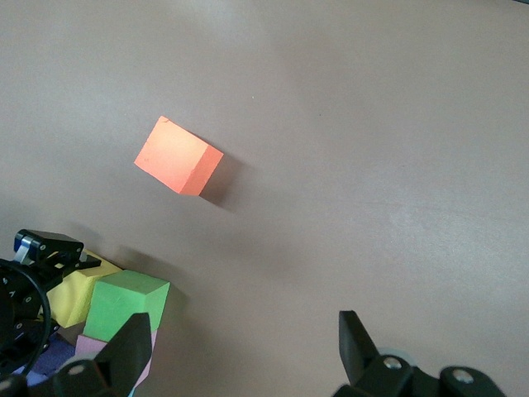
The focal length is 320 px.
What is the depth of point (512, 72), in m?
0.334
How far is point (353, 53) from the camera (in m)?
0.360
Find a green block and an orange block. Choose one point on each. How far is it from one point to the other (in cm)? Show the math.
Green block: at (126, 293), depth ~ 33.1 cm
Orange block: at (177, 157), depth ~ 32.5 cm
Offset in the image plane ~ 15.1 cm
Depth offset = 33.1 - 32.5 = 0.6 cm
Straight-line distance = sqrt(offset in the image plane**2 + depth offset**2) = sqrt(15.1**2 + 0.6**2) = 15.1 cm
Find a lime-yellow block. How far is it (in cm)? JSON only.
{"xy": [70, 298], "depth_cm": 33.7}
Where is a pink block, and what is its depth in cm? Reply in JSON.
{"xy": [87, 345], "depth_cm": 33.4}
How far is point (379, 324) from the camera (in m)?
0.349
